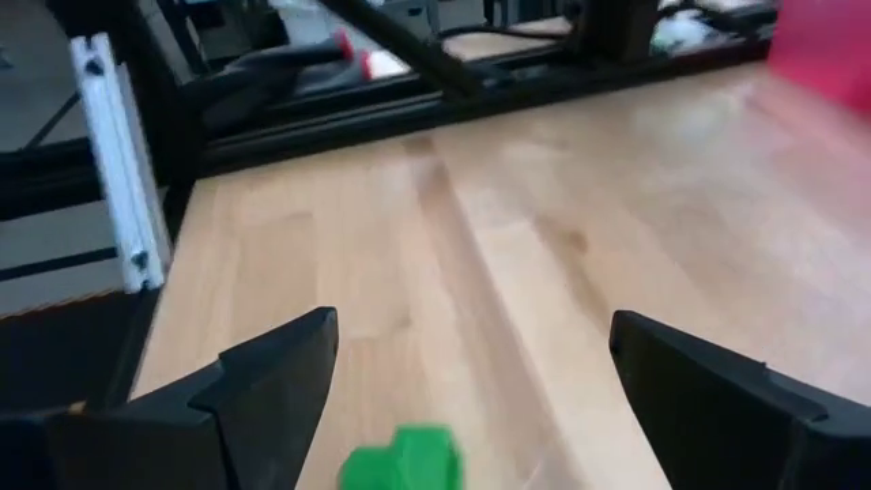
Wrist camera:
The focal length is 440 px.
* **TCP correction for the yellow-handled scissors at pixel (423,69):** not in frame
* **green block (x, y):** (402,463)
